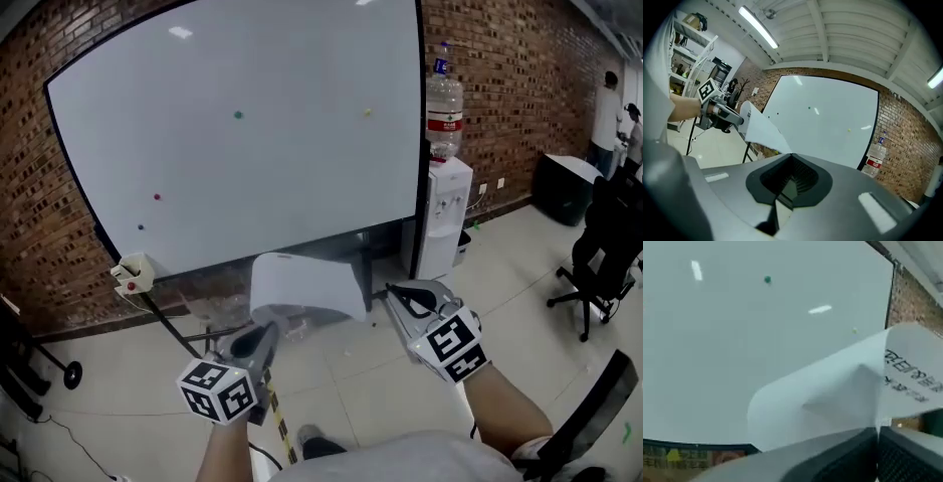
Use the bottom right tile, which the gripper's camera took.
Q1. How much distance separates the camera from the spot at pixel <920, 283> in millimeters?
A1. The camera sees the spot at pixel <920, 283> at a depth of 1904 millimeters.

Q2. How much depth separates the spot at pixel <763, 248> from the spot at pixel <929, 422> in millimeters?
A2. The additional distance from the camera to the spot at pixel <929, 422>, beyond the spot at pixel <763, 248>, is 1568 millimeters.

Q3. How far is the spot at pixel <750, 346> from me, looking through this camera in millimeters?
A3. From where the picture was taken, the spot at pixel <750, 346> is about 547 millimeters away.

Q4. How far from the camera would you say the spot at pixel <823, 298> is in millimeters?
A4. The spot at pixel <823, 298> appears at a camera distance of 617 millimeters.

